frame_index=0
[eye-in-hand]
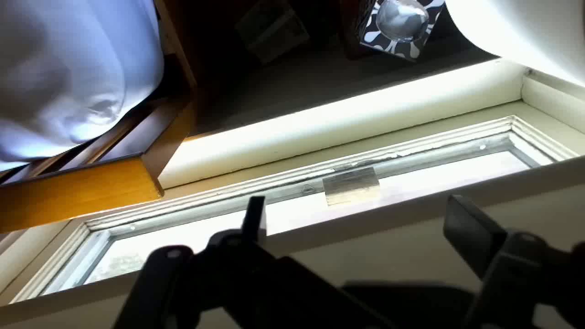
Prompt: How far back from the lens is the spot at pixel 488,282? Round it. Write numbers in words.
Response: Nine centimetres

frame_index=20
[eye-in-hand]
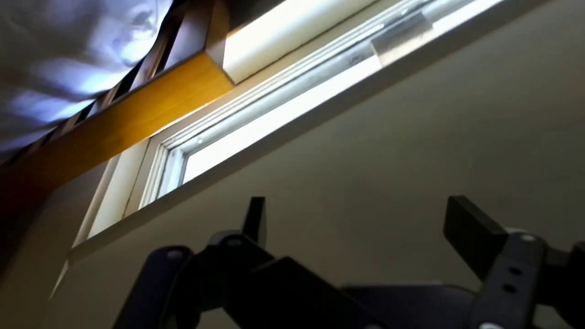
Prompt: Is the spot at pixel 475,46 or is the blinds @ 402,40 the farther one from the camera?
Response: The blinds @ 402,40

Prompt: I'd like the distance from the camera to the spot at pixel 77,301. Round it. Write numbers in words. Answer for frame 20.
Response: Thirty-eight centimetres

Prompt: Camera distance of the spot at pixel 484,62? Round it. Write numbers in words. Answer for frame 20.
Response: Twenty-seven centimetres

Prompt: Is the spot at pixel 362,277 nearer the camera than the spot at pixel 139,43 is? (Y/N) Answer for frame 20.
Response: Y

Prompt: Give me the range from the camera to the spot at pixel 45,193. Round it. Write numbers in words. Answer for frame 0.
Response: Forty-six centimetres

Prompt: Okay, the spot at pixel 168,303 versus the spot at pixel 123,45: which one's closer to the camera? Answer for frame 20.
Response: The spot at pixel 168,303

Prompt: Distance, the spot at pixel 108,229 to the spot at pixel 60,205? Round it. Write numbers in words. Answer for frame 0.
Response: Forty centimetres

